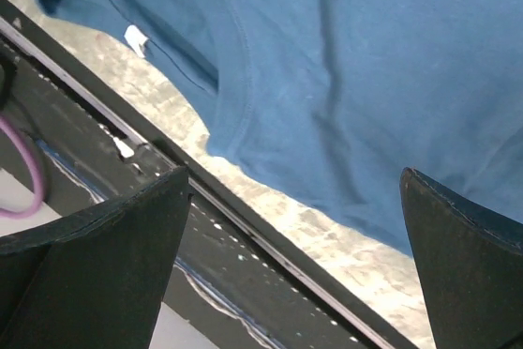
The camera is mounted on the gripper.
Say whether the arm needs to shift left or right to align with the clothing @ x=347, y=47.
A) left
B) right
B
How far forward, along the gripper's axis, is the clothing @ x=347, y=47 from the tips of the jaws?
A) 18.6 centimetres
B) 9.3 centimetres
C) 4.6 centimetres
D) 2.3 centimetres
B
